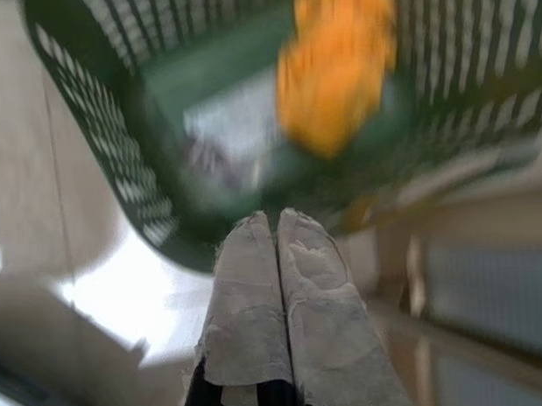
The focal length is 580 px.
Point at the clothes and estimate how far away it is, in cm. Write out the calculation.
Pixel: (339, 50)
Endpoints: (289, 38), (393, 65)
Span in the image = sqrt((393 - 289)^2 + (65 - 38)^2) = 107 px
Real span ≈ 12.0 cm
Distance from the camera = focal length * real span / span in the image = 580 * 12.0 / 107 = 65.0 cm
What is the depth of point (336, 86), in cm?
63.4
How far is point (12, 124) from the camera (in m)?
0.663
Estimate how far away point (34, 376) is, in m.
0.688
